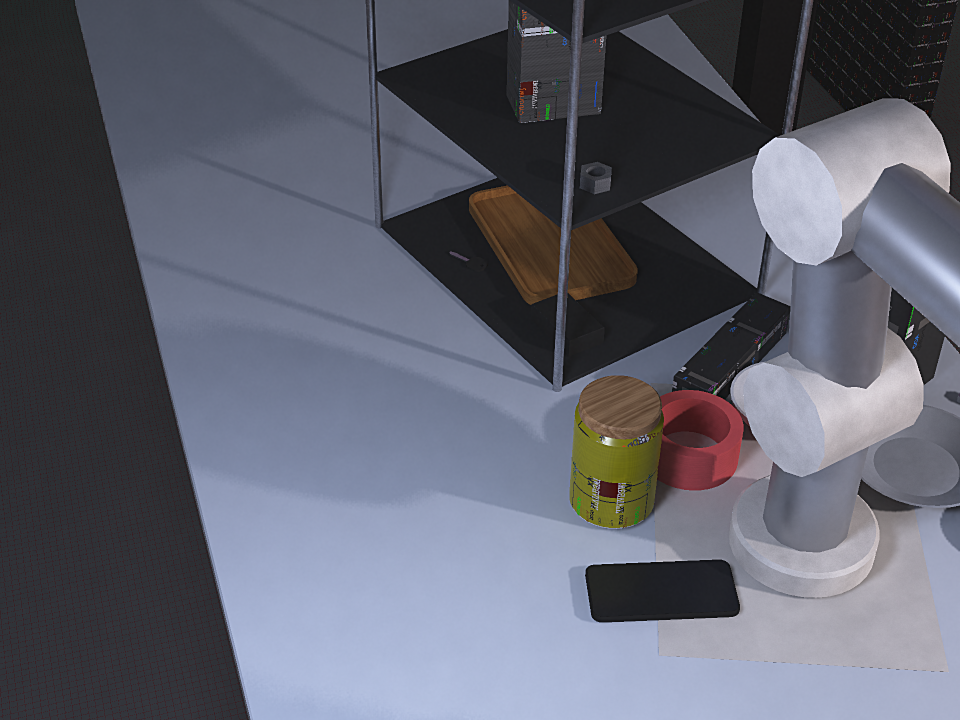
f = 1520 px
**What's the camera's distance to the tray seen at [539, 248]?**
around 6.2ft

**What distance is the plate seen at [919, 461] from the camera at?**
around 5.3ft

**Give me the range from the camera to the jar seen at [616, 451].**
around 4.8ft

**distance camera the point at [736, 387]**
around 5.4ft

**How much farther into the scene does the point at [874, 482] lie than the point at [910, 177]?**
around 1.2ft

